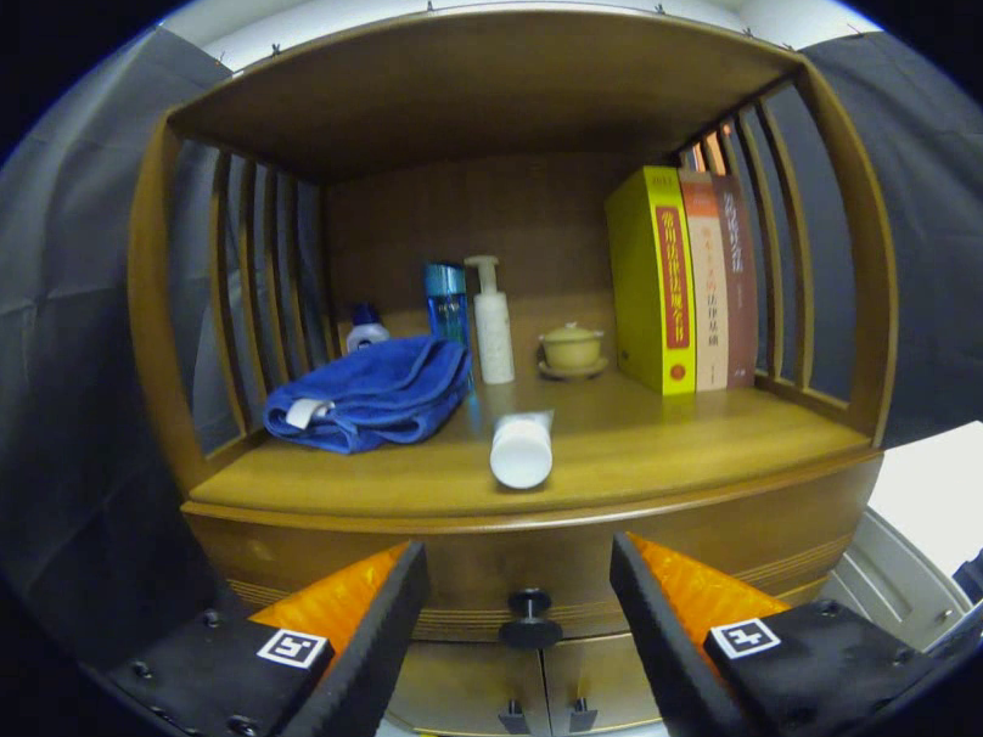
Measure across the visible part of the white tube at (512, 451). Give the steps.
Physical span ≈ 3.7 cm
Endpoints: (490, 452), (551, 450)
Span in pixels = √((551 − 490)² + (452 − 450)²) = 61 px
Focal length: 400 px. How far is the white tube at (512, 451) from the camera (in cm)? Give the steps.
Depth = focal length × physical span ÷ span in pixels = 400 × 3.7 ÷ 61 = 24.3 cm
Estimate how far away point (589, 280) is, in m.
0.540
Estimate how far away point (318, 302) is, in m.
0.510
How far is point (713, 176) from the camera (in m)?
0.345
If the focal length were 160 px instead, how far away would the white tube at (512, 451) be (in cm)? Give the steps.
Depth = focal length × physical span ÷ span in pixels = 160 × 3.7 ÷ 61 = 9.7 cm
